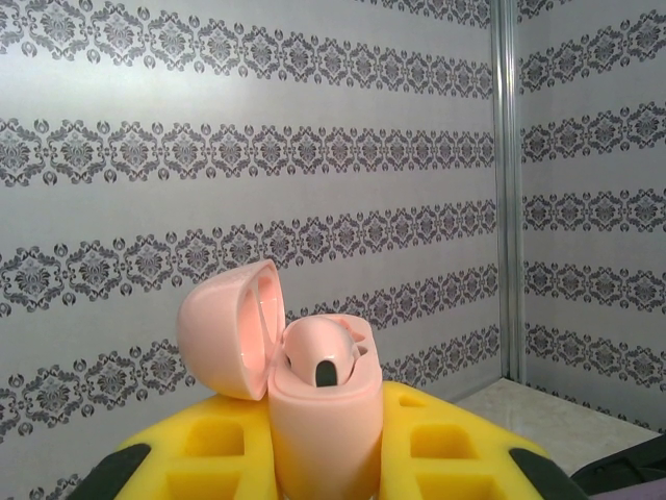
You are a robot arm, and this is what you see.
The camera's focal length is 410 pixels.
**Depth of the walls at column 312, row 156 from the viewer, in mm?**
620 mm

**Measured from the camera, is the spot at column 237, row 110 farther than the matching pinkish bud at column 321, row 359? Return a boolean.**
true

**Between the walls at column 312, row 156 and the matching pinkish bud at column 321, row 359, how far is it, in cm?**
57.7 cm

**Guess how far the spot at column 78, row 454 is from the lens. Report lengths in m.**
0.473 m

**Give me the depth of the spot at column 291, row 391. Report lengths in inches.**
2.6 in

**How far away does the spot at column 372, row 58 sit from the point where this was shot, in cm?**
66.9 cm

